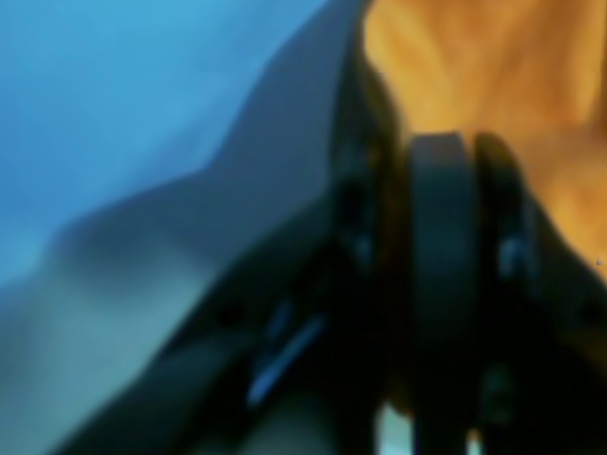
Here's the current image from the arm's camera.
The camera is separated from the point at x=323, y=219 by 0.100 metres.
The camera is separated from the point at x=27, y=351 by 0.123 metres.
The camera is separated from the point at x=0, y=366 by 0.123 metres.
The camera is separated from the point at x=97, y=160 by 0.126 metres.
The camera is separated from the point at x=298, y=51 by 0.133 metres.
